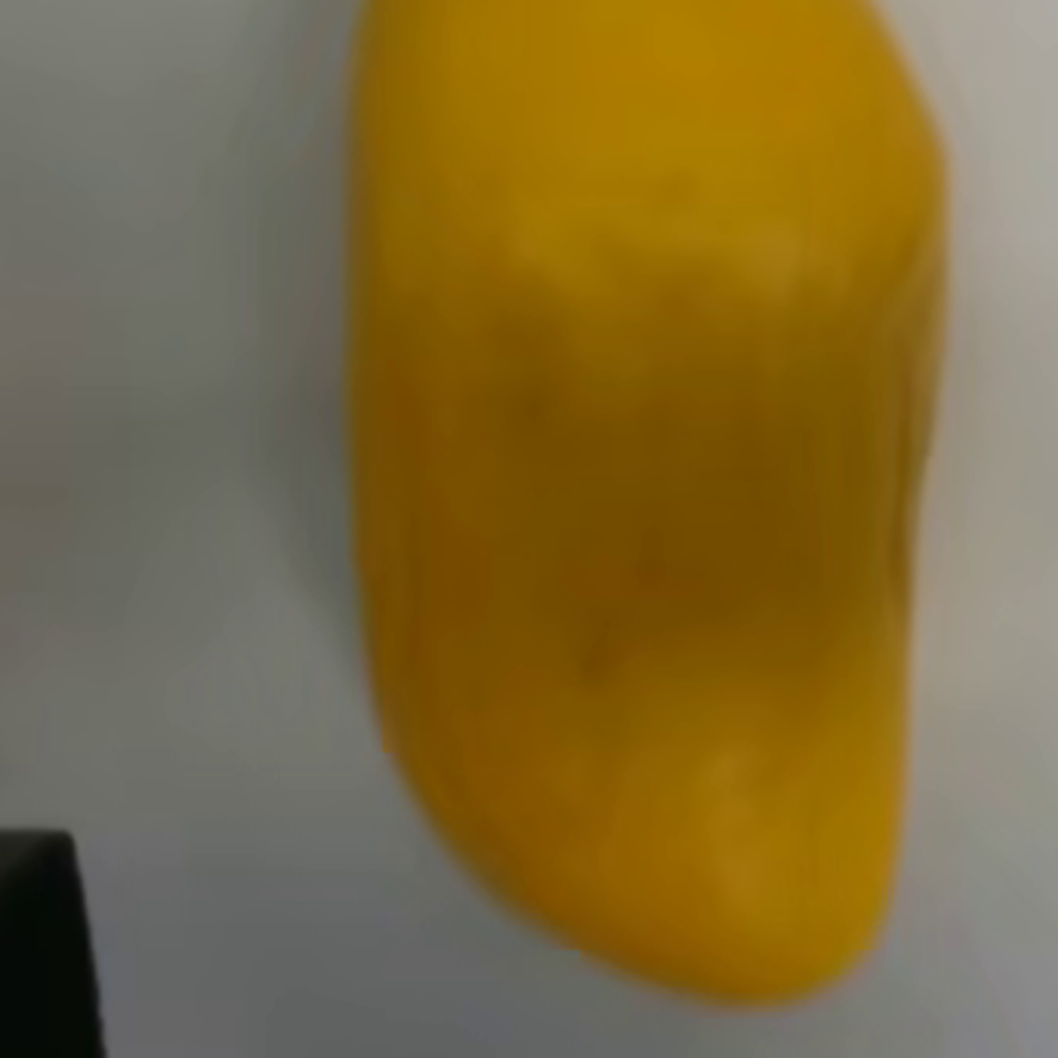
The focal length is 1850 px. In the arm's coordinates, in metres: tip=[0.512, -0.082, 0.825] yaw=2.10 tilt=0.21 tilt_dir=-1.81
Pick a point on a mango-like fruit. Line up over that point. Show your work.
Mango-like fruit: pixel (649, 152)
Where the gripper would land: (937, 583)
Offset right in the picture ≈ -0.025 m
Offset up in the picture ≈ 0.050 m
Picture right, in the arm's axes = (cos(yaw), sin(yaw)) = (cos(2.10), sin(2.10)) = (-0.505, 0.863)
Picture up, in the arm's axes = (-sin(yaw), cos(yaw)) = (-0.863, -0.505)
Move = offset right * picture right + offset up * picture up = -0.025 * (-0.505, 0.863) + 0.050 * (-0.863, -0.505) = (-0.031, -0.047) m
Goal = tip + move = (0.512, -0.082) + (-0.031, -0.047) = (0.481, -0.129) m
Distance to move = sqrt((-0.031)^2 + (-0.047)^2) = 0.056 m
Lined up before moving (within 0.02 m)? 0.056 >= 0.02, so no
